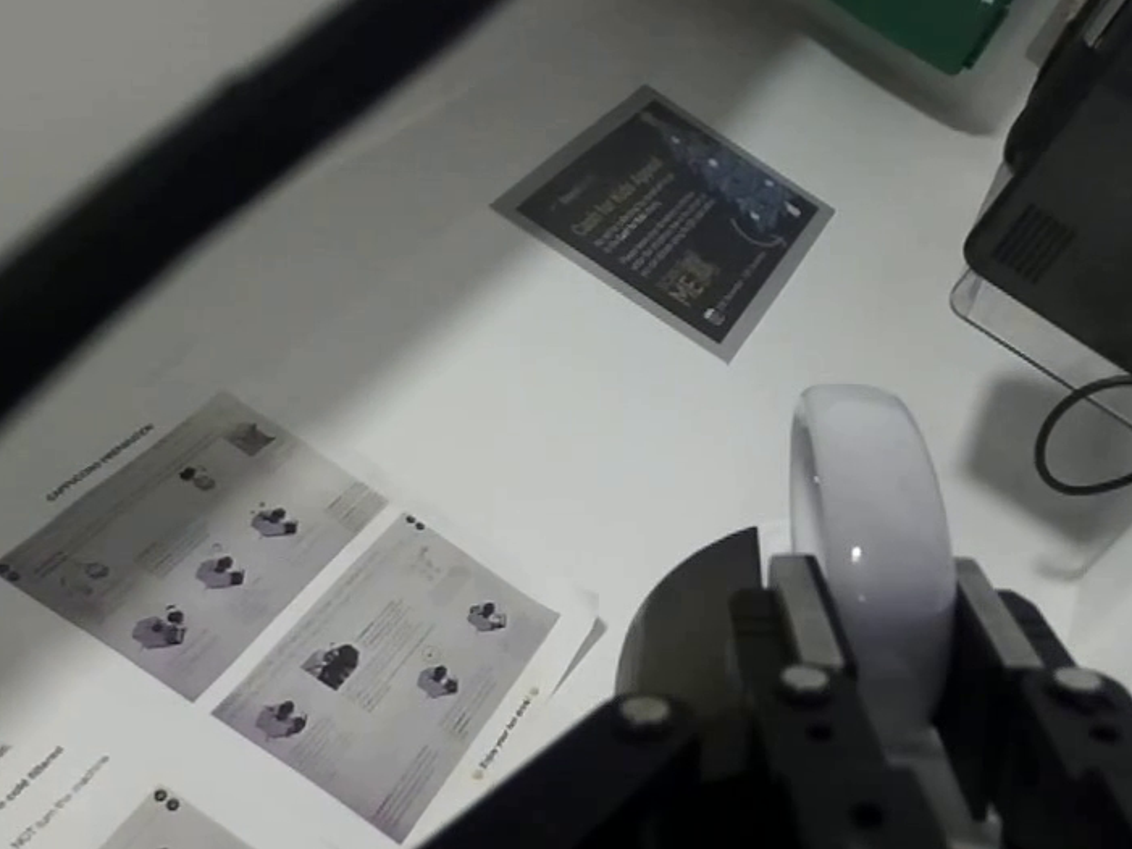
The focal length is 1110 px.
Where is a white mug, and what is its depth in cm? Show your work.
Location: (864, 489)
Opposite edges: (824, 573), (952, 549)
Span in pixels = sqrt((952 - 824)^2 + (573 - 549)^2) = 130 px
Physical span ≈ 2.0 cm
Depth = focal length * physical span / span in pixels = 1110 * 2.0 / 130 = 17.1 cm
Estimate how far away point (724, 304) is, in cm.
91.5
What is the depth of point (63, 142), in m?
0.555
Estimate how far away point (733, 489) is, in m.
0.781
